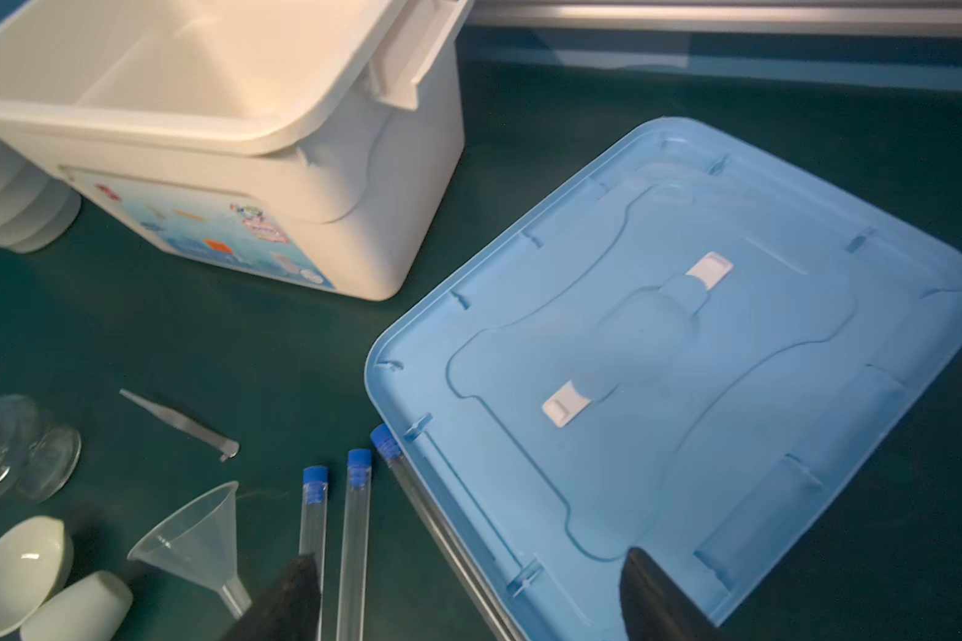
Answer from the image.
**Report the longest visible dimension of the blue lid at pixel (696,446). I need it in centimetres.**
Approximately 35.4 cm

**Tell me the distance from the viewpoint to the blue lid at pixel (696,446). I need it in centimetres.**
Approximately 24.2 cm

